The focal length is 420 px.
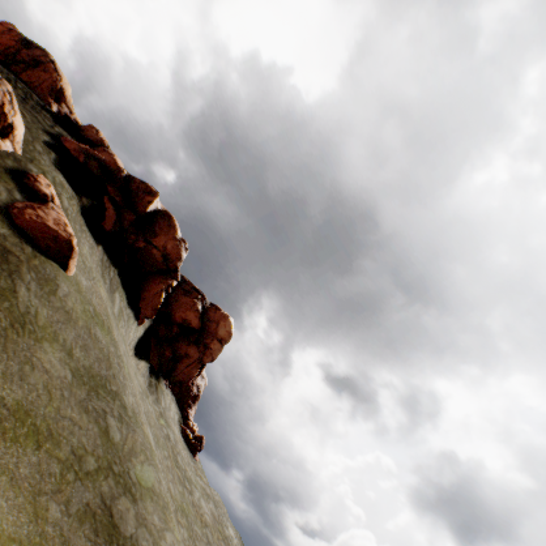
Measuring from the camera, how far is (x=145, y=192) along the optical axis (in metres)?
27.8

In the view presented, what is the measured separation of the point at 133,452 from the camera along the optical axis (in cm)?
1572

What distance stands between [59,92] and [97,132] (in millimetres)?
3406

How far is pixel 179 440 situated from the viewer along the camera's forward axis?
29.6m

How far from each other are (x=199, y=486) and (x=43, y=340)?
20.6 metres

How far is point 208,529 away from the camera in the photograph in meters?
25.4

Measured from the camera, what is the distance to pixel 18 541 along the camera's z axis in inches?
342

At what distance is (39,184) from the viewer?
18001 millimetres

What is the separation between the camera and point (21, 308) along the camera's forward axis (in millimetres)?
12729

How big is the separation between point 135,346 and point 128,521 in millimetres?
14721

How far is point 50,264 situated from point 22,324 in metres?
3.32

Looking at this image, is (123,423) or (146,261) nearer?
(123,423)

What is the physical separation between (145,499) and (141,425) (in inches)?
155

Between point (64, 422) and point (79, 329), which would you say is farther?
point (79, 329)

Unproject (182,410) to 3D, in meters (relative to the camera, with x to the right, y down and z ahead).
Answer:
(-7.99, 12.04, 34.73)

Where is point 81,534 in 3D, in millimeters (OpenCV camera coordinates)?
(-5431, 7377, 10831)

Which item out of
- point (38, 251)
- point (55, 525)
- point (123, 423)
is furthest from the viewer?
point (123, 423)

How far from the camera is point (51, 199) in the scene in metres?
17.9

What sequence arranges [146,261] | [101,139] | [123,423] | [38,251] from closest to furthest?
[38,251]
[123,423]
[146,261]
[101,139]

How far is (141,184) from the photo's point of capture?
28.1 m

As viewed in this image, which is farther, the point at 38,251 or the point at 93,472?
the point at 38,251

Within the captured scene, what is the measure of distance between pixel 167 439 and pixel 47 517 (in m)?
17.1

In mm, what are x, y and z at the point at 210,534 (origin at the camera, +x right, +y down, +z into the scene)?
(-4199, 17242, 25276)
